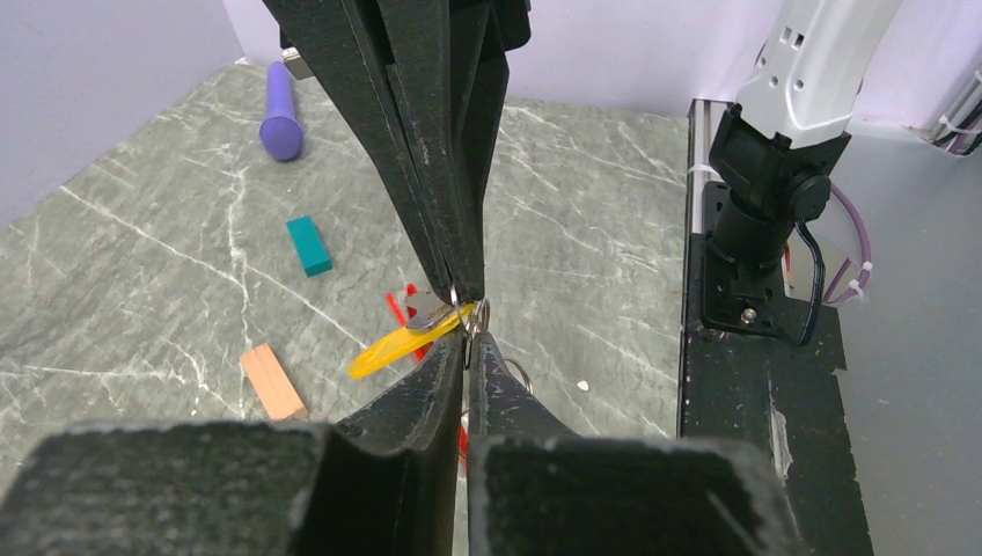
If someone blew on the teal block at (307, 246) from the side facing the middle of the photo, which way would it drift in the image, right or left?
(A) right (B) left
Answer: (B) left
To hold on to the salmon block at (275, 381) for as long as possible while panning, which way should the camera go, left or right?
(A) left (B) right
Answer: (A) left
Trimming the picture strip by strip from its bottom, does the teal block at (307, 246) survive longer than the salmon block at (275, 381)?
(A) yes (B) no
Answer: (A) yes
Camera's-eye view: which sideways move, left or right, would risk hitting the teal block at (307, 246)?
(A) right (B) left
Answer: (B) left
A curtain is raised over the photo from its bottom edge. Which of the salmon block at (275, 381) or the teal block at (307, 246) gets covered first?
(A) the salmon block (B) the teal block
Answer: (A) the salmon block
